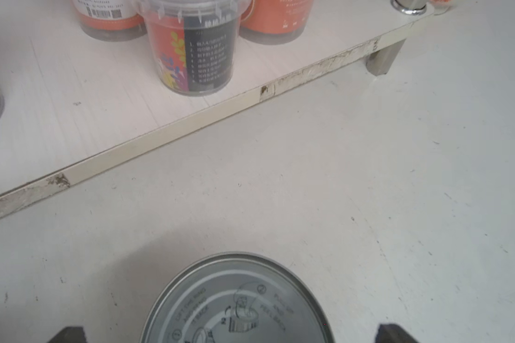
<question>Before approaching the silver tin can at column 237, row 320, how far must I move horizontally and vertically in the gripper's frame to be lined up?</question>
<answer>0.009 meters right, 0.021 meters down.</answer>
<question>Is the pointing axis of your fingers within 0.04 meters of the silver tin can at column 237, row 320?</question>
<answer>Yep.</answer>
